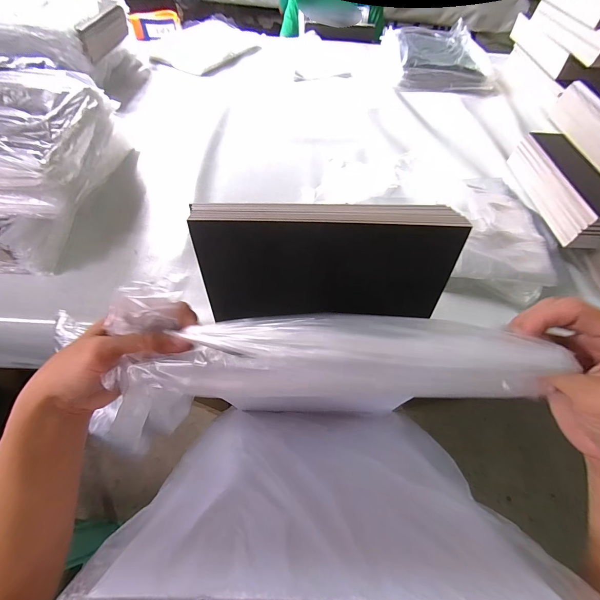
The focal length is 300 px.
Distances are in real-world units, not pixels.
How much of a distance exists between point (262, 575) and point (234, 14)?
9.056 feet

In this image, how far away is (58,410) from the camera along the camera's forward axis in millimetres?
214

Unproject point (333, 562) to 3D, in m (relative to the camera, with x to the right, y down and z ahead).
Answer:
(0.021, 0.162, 0.184)

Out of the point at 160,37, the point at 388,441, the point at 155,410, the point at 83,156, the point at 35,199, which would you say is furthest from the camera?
the point at 160,37

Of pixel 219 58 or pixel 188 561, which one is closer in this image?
pixel 188 561

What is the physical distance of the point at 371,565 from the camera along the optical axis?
0.182 metres

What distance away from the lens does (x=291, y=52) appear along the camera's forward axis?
0.995 m

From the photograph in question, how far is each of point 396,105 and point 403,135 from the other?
0.140 meters

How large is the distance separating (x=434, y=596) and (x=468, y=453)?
1.168 m

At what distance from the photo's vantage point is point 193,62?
36.00 inches

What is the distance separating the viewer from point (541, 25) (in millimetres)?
885

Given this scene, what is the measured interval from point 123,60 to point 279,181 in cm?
71.3

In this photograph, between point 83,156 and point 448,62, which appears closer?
point 83,156

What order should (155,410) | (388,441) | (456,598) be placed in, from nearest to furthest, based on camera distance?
1. (456,598)
2. (155,410)
3. (388,441)

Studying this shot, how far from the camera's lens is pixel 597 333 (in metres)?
0.183

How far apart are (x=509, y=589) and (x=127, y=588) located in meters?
0.211

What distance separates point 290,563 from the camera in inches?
7.15

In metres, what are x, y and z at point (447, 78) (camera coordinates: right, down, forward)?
(0.430, -0.646, 0.873)

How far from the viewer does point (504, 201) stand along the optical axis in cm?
57.1

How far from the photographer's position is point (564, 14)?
2.663 feet

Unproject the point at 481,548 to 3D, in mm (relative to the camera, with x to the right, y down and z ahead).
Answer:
(121, 165, 199)

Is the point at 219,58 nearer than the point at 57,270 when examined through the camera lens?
No

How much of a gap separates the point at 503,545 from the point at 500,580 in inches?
1.15
